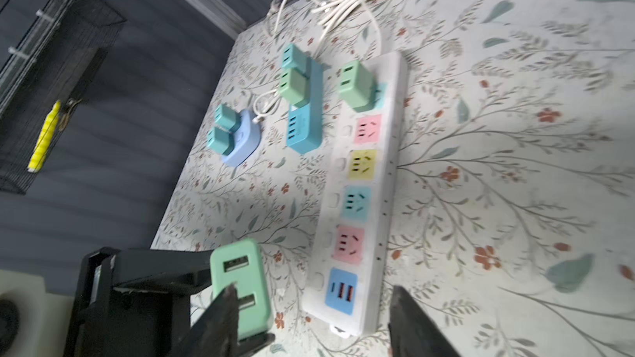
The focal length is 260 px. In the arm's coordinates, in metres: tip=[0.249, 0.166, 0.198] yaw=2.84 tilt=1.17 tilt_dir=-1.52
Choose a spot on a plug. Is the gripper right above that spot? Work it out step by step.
Plug: at (239, 278)
Where the gripper would land: (457, 316)
Gap right in the image ≈ -0.050 m
Gap up in the image ≈ 0.013 m
Image right, in the arm's axes = (cos(yaw), sin(yaw)) = (cos(2.84), sin(2.84)) = (-0.955, 0.297)
Image up, in the arm's axes = (-sin(yaw), cos(yaw)) = (-0.297, -0.955)
Move = gap right × image right + gap up × image up = -0.050 × (-0.955, 0.297) + 0.013 × (-0.297, -0.955) = (0.044, -0.027) m
Goal = tip + move = (0.249, 0.166) + (0.044, -0.027) = (0.293, 0.139) m
Length of the move = √(0.044² + (-0.027)²) = 0.052 m
Lined up (within 0.02 m)? 0.052 ≥ 0.02, so no
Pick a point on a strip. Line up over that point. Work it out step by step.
Strip: at (361, 206)
Where the gripper would land: (457, 316)
Gap right in the image ≈ -0.059 m
Gap up in the image ≈ 0.097 m
Image right, in the arm's axes = (cos(yaw), sin(yaw)) = (cos(2.84), sin(2.84)) = (-0.955, 0.297)
Image up, in the arm's axes = (-sin(yaw), cos(yaw)) = (-0.297, -0.955)
Move = gap right × image right + gap up × image up = -0.059 × (-0.955, 0.297) + 0.097 × (-0.297, -0.955) = (0.028, -0.110) m
Goal = tip + move = (0.249, 0.166) + (0.028, -0.110) = (0.277, 0.056) m
Length of the move = √(0.028² + (-0.110)²) = 0.114 m
Lined up before moving (within 0.02 m)? 0.114 ≥ 0.02, so no
